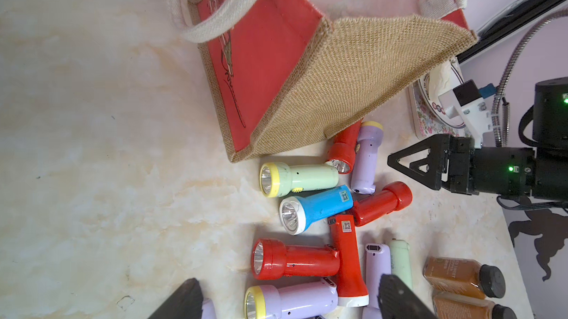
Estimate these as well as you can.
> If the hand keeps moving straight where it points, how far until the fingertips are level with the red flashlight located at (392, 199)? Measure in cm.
26.9
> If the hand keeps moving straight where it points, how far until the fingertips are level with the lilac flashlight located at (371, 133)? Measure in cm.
33.1
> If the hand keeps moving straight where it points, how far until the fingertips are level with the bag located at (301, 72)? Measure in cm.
10.6
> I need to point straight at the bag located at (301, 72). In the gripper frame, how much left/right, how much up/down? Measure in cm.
right: 0.9, up: 6.5
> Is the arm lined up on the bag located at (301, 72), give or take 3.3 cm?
no
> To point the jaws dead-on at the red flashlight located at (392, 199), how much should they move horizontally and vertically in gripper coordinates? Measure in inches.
right: 7.0, down: 6.0
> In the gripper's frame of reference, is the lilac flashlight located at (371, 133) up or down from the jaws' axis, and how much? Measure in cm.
down: 6.3
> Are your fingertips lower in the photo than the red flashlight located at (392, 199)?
yes
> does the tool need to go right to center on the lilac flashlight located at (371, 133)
yes
